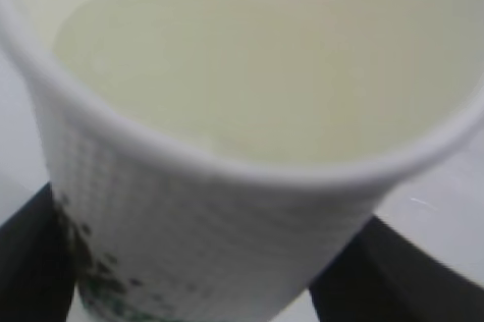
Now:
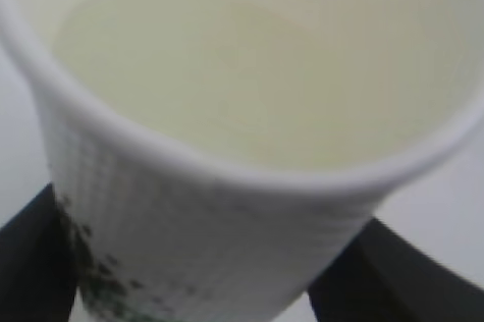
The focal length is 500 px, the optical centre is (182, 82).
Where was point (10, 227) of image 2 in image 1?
on the gripper
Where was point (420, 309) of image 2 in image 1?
on the gripper
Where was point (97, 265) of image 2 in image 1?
on the gripper
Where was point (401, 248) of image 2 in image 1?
on the gripper
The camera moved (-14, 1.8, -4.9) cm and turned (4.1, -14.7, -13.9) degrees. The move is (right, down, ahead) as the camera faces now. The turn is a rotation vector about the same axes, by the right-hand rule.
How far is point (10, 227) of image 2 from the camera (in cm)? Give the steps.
In image 1: it moves with the camera, so can't triangulate
Estimated depth: about 9.3 cm
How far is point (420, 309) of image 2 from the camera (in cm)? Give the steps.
In image 1: it moves with the camera, so can't triangulate
Estimated depth: about 6.8 cm
